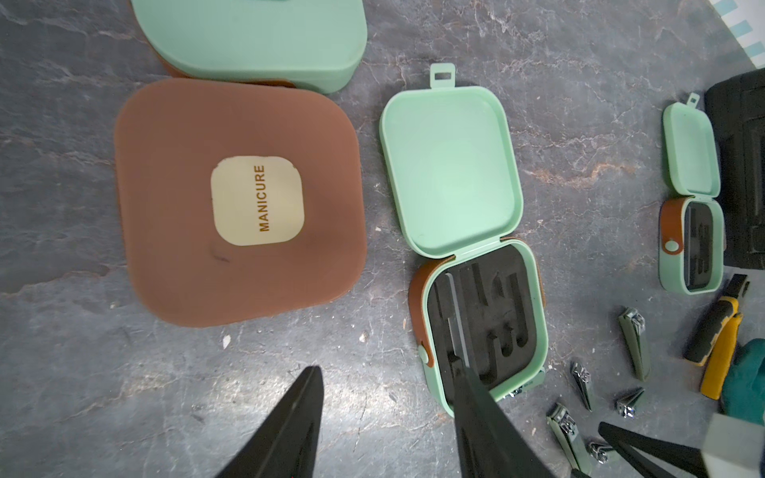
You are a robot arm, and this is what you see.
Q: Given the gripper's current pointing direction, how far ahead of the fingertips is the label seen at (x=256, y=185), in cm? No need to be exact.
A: 6 centimeters
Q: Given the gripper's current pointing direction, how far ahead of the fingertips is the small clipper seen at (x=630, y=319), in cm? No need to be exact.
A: 15 centimeters
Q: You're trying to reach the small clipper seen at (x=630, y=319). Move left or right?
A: right
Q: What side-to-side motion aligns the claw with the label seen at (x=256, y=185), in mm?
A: left 62 millimeters
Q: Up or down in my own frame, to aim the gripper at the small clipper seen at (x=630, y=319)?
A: down
